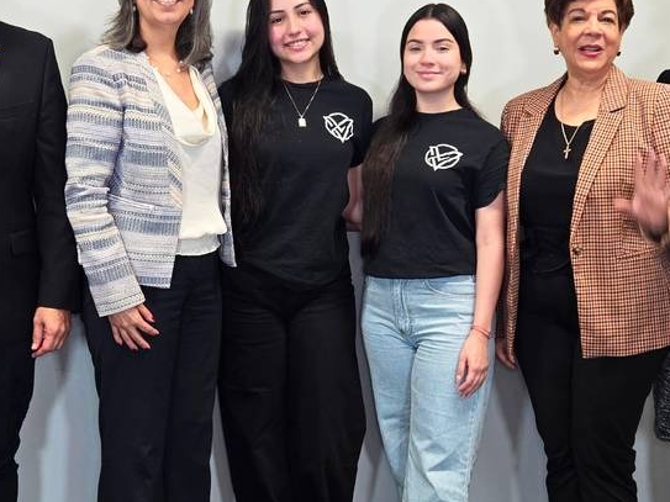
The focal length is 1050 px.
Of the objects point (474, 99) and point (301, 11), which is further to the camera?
point (474, 99)

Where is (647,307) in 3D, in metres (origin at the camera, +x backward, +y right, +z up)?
(-2.47, 0.71, -0.13)

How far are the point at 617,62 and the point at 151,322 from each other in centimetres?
157

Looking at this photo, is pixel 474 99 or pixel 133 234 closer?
pixel 133 234

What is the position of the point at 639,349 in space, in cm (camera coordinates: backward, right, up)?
(-248, 69, -23)

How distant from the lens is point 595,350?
2475mm

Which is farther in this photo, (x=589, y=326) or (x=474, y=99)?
(x=474, y=99)

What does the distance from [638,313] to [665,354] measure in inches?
7.1

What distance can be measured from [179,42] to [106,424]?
914mm

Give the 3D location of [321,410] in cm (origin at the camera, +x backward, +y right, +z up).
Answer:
(-257, -3, -39)

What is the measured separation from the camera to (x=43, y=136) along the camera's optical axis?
2.33 meters

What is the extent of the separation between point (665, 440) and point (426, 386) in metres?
0.72

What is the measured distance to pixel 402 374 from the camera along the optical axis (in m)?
2.59

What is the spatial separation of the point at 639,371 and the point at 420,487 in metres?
0.58

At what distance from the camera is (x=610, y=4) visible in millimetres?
2490

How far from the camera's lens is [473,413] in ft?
8.35

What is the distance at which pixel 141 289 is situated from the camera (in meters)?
2.32

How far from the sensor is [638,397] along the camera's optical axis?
8.43ft

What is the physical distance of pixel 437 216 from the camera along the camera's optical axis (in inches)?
97.7

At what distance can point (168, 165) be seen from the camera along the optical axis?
233cm

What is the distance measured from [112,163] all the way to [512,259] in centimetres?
97
